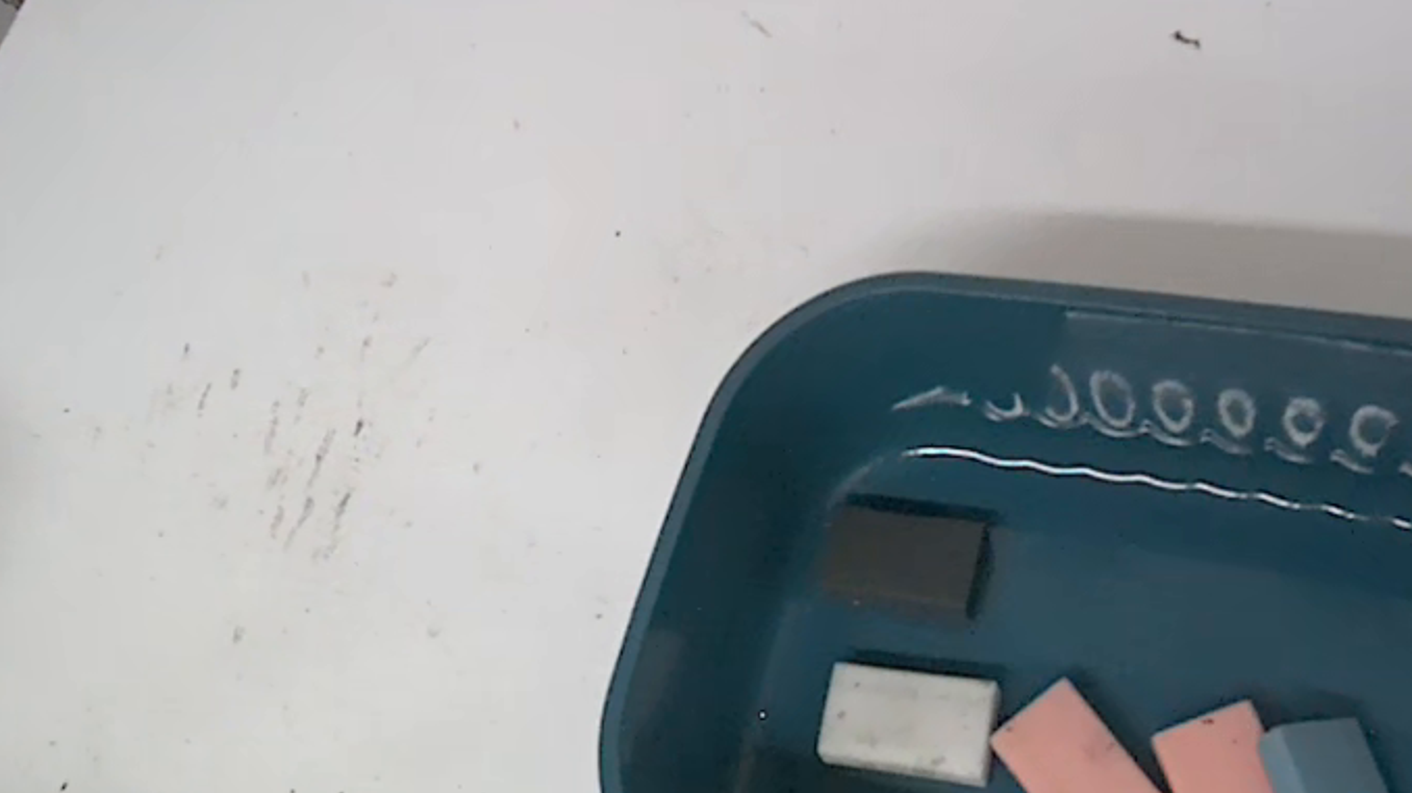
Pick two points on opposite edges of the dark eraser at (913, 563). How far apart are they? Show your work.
True size ≈ 4.4 cm
Edge pixels: (824, 547), (981, 576)
Size in the image = √((981 − 824)² + (576 − 547)²) = 160 px
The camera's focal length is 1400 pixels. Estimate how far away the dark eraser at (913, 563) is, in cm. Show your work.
Depth = focal length × true size ÷ size in the image = 1400 × 4.4 ÷ 160 = 38.5 cm
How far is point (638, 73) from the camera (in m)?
0.507
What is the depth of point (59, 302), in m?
0.569
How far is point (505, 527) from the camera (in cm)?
45.2
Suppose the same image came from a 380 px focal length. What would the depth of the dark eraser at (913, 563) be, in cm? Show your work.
Depth = focal length × true size ÷ size in the image = 380 × 4.4 ÷ 160 = 10.5 cm
